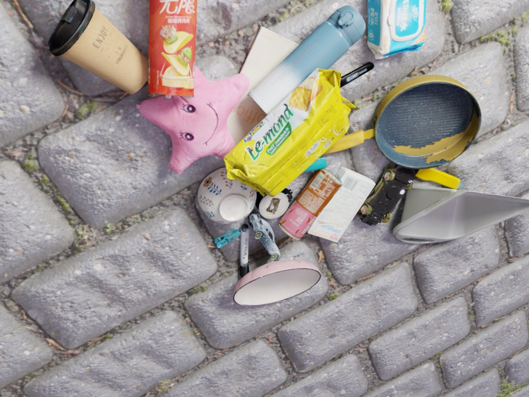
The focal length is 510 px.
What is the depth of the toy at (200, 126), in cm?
83.6
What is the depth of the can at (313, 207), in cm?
100.8
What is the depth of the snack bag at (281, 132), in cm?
87.3
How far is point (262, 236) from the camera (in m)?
1.01
